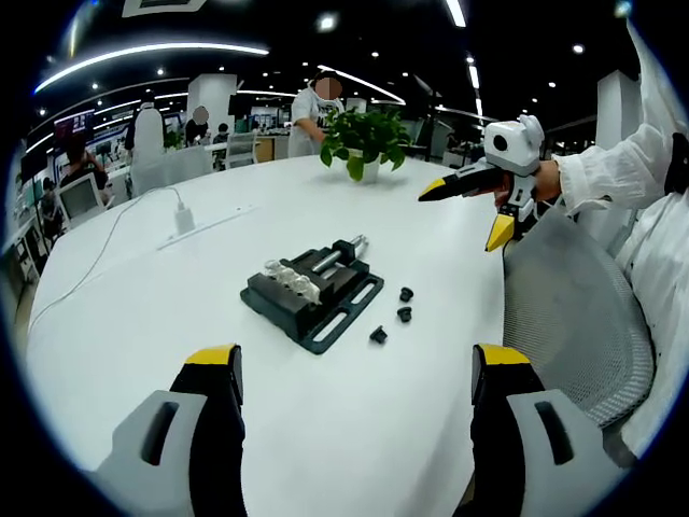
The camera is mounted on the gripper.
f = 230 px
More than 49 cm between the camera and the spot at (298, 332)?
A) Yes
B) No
B
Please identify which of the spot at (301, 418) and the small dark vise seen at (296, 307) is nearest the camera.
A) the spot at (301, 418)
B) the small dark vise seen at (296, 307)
A
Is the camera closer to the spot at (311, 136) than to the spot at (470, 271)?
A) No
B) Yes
A
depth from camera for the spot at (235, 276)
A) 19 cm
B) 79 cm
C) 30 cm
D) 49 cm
C
